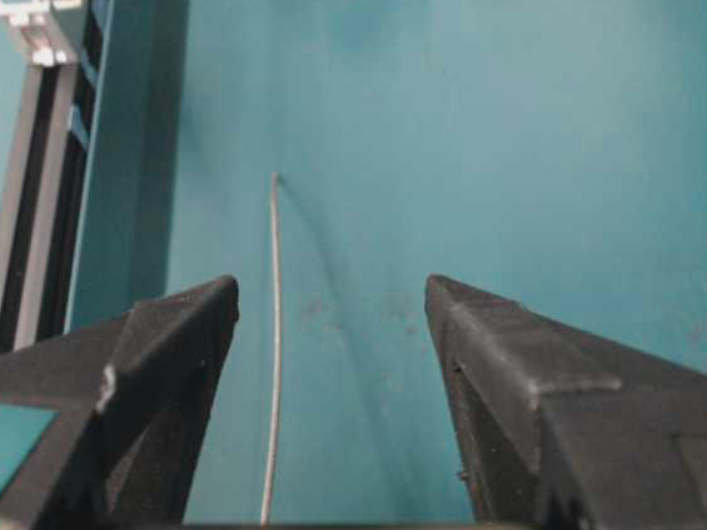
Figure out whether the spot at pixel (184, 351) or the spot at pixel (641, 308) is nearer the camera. the spot at pixel (184, 351)
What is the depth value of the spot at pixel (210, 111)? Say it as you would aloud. thirty-three centimetres
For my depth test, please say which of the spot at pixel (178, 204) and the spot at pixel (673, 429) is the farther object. the spot at pixel (178, 204)
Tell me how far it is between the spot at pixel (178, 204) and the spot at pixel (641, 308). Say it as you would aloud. seventeen centimetres
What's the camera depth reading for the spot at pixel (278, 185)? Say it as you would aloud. thirty-one centimetres
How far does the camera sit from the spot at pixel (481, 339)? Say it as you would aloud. twelve centimetres
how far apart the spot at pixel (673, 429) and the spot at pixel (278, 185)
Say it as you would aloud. twenty-four centimetres
